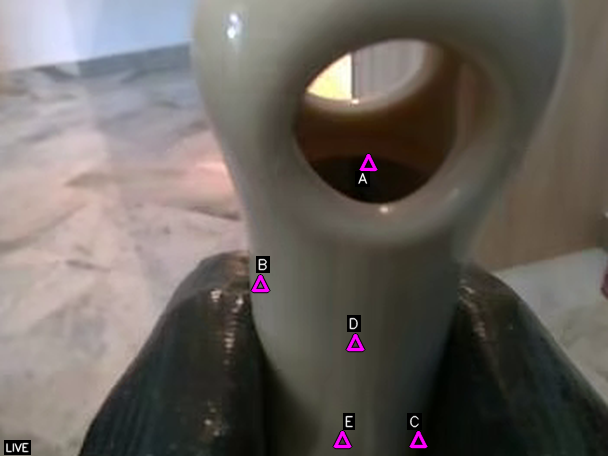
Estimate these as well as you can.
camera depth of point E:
3.0 inches
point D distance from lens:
2.6 inches
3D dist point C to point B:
1.1 inches
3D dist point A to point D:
0.7 inches
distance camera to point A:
2.7 inches
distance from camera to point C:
3.1 inches
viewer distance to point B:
2.6 inches
